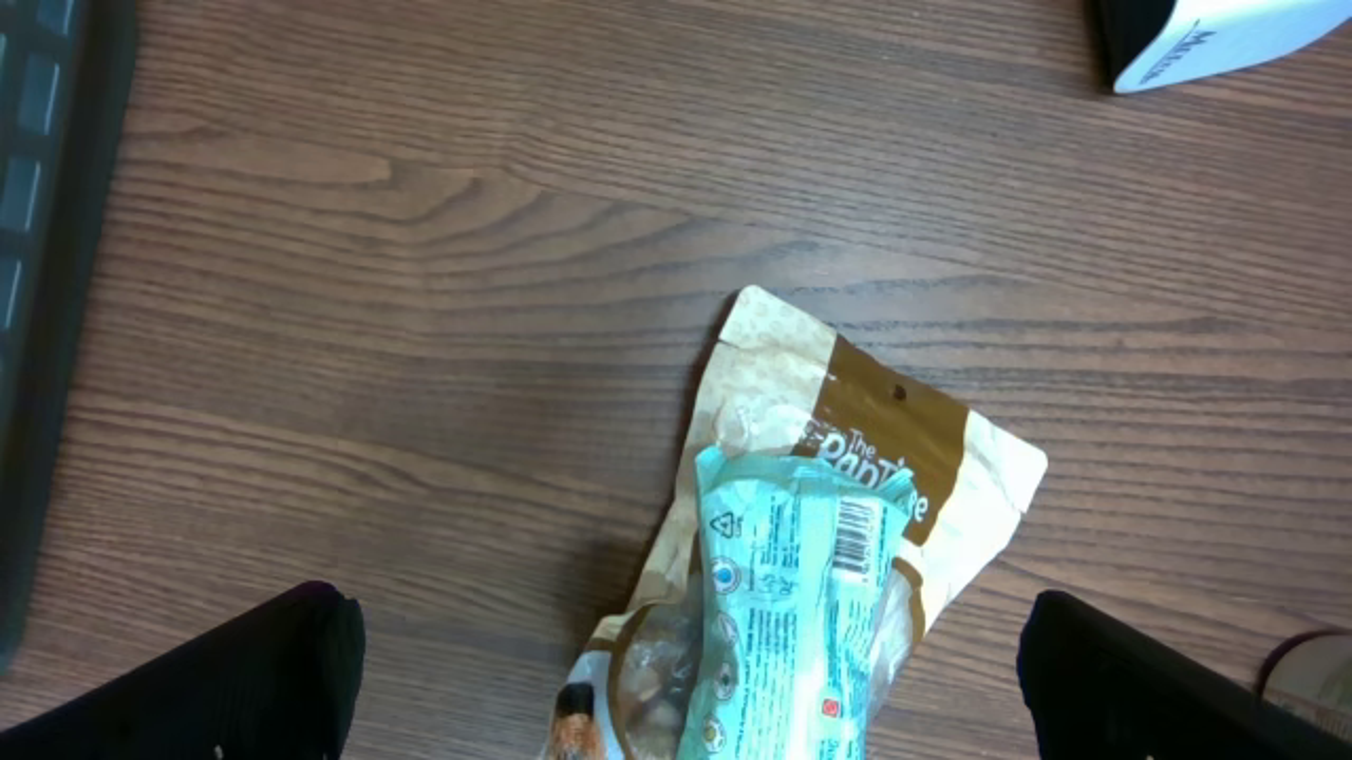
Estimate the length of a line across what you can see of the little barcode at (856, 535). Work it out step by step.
Physical size ≈ 2.7 cm
Endpoints: (851, 578), (860, 501)
Size in the image = sqrt((860 - 851)^2 + (578 - 501)^2) = 78 px
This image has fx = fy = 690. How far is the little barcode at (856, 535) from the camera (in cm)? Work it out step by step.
Distance = focal length * physical size / size in the image = 690 * 2.7 / 78 = 23.9 cm
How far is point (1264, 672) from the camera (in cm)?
29.7
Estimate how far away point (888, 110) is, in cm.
29.7
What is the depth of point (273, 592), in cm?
29.8
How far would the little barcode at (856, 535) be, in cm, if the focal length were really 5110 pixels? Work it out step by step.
Distance = focal length * physical size / size in the image = 5110 * 2.7 / 78 = 176.9 cm
